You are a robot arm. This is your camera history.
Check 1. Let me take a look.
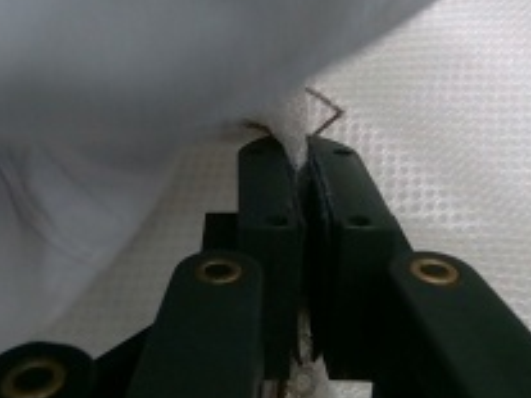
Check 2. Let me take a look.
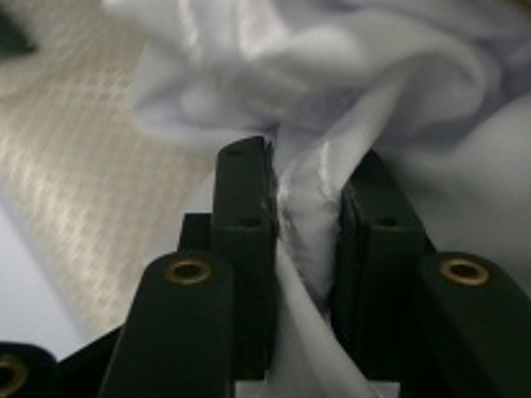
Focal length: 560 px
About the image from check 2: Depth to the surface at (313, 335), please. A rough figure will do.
around 8 cm

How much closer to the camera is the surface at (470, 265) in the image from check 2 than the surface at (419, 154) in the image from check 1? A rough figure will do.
11 cm

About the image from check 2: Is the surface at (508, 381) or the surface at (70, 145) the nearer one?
the surface at (508, 381)

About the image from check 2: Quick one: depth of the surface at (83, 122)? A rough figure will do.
around 12 cm

